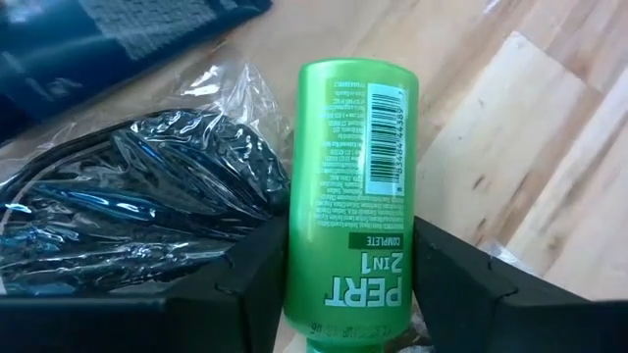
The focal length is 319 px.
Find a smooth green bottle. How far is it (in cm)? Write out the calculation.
Pixel: (351, 196)
Edges: (291, 204), (414, 208)
Size in pixels = √((414 - 291)² + (208 - 204)²) = 123 px
True size ≈ 3.3 cm
Distance = focal length × true size / size in pixels = 319 × 3.3 / 123 = 8.6 cm
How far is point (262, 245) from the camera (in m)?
0.080
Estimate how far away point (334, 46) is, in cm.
10.5
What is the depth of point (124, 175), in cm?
9.1
